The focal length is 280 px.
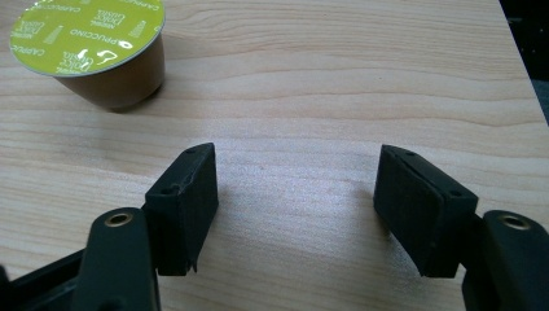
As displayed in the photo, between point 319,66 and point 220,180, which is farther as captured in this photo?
point 319,66

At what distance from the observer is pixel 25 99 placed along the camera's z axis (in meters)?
0.130

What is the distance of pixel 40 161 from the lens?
114mm

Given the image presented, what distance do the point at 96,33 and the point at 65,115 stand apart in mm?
49

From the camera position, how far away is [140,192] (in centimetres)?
10.8

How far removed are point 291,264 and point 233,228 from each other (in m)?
0.024

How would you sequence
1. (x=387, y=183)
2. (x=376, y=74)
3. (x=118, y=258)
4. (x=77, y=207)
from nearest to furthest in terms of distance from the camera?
(x=118, y=258)
(x=387, y=183)
(x=77, y=207)
(x=376, y=74)

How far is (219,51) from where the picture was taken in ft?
0.478

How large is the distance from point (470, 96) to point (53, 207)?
7.26 inches

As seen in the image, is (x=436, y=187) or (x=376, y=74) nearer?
(x=436, y=187)

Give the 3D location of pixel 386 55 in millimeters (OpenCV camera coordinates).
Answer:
(58, -52, 145)

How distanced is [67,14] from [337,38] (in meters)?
0.121

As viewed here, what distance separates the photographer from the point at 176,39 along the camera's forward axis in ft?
0.492

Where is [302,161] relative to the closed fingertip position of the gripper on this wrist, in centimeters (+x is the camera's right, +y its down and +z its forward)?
(0.3, -0.4, 0.3)

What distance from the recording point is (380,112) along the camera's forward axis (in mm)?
127

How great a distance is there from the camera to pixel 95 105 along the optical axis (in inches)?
5.06

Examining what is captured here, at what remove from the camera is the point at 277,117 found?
126mm

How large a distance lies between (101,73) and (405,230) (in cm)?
10.8

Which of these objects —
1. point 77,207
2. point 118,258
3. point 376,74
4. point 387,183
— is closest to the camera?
point 118,258

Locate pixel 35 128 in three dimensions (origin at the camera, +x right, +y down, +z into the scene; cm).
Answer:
(-10.4, -1.1, 12.2)

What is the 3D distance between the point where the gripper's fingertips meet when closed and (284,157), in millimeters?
8

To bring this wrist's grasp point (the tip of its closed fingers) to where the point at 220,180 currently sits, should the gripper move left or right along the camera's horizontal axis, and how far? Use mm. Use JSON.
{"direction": "left", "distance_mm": 30}

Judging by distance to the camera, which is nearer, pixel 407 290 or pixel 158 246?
pixel 158 246

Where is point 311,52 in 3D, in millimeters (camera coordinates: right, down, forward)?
(19, -53, 146)

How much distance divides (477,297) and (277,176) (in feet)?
0.230

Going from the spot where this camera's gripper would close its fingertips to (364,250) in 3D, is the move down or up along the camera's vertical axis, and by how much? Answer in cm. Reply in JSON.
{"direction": "down", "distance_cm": 2.7}

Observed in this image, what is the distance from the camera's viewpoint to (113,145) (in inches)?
4.65
